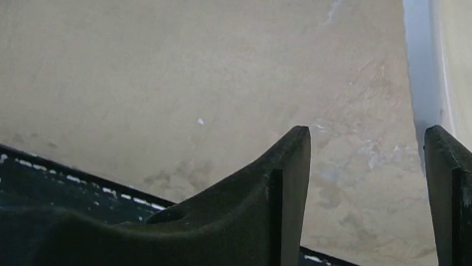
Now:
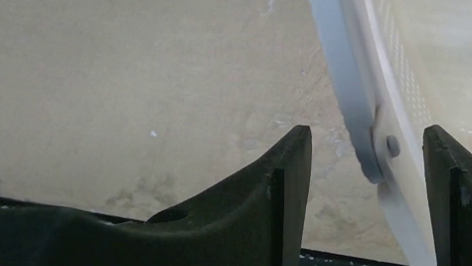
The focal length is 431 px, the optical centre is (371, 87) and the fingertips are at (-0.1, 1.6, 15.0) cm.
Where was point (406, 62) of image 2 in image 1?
[451, 83]
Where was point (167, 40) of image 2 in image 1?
[229, 36]
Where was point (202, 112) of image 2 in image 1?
[249, 107]
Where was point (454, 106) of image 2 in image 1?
out of view
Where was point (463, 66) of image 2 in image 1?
out of view
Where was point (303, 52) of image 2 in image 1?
[353, 63]
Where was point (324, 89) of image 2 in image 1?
[367, 100]
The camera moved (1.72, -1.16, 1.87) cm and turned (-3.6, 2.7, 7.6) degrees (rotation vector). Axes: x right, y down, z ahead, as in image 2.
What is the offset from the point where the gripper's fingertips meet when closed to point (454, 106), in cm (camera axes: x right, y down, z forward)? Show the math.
In image 1: out of view, so can't triangulate
Depth ≈ 34.5 cm
Right of the camera = (x - centre x) · depth / focal length = (454 - 371) · 34.5 / 431 = 6.6 cm
Down from the camera = (y - centre y) · depth / focal length = (106 - 87) · 34.5 / 431 = 1.5 cm
Offset = (right, down, depth) - fingertips = (6.6, 1.5, 34.5) - (-0.1, 1.6, 15.0) = (6.7, -0.1, 19.5) cm
Is that point where the fingertips would close? no
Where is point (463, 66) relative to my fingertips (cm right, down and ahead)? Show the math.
In image 1: out of view, so can't triangulate
Depth ≈ 33.3 cm
Right of the camera = (x - centre x) · depth / focal length = (463 - 371) · 33.3 / 431 = 7.1 cm
Down from the camera = (y - centre y) · depth / focal length = (66 - 87) · 33.3 / 431 = -1.6 cm
Offset = (right, down, depth) - fingertips = (7.1, -1.6, 33.3) - (-0.1, 1.6, 15.0) = (7.2, -3.2, 18.3) cm
Is that point where the fingertips would close? no
